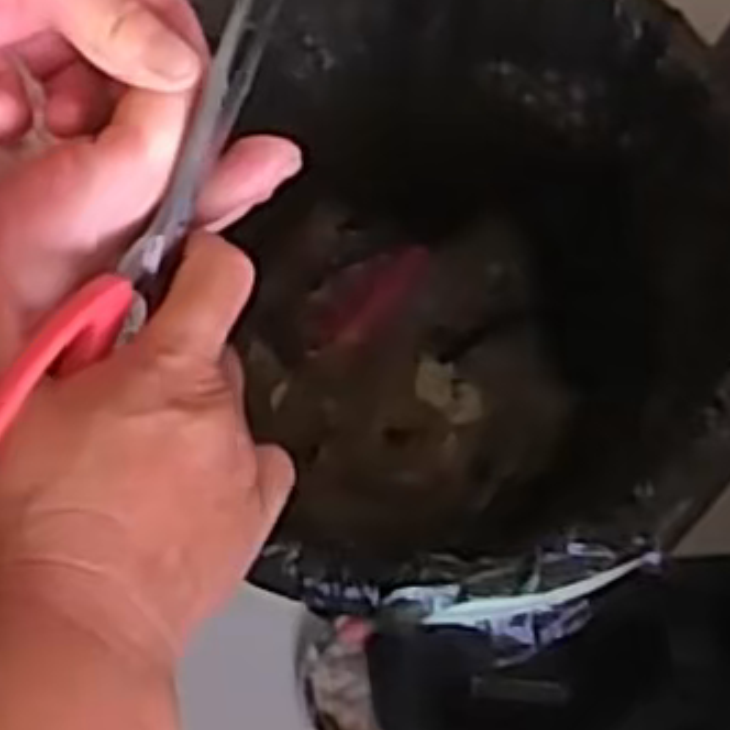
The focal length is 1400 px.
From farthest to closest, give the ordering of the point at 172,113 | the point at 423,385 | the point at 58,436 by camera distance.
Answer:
the point at 423,385 > the point at 172,113 > the point at 58,436

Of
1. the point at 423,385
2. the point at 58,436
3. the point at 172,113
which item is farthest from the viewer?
the point at 423,385

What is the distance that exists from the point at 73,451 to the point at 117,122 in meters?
0.100

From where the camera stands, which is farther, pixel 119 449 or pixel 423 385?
pixel 423 385

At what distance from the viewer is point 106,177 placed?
38.9 centimetres

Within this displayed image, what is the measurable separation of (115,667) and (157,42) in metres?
0.170

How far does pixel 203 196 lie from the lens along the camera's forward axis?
0.418m

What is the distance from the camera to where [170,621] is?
0.357 metres

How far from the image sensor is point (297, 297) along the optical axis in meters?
0.742

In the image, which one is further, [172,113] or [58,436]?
[172,113]

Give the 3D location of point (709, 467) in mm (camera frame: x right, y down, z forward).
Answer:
(121, 36, 513)

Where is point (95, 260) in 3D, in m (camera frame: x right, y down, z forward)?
(-0.076, -0.029, 0.389)

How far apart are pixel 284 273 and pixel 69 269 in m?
0.355

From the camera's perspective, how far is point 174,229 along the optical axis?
0.400 metres

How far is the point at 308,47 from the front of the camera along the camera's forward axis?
613 mm

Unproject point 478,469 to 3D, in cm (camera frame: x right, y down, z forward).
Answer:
(5.4, 5.0, 68.9)

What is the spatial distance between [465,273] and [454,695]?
8.49 inches

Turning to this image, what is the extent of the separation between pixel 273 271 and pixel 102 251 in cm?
35.0

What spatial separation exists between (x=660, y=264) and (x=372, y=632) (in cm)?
26.1

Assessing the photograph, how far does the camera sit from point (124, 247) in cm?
39.3

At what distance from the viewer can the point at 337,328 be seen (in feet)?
2.394

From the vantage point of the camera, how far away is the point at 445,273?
2.386 ft
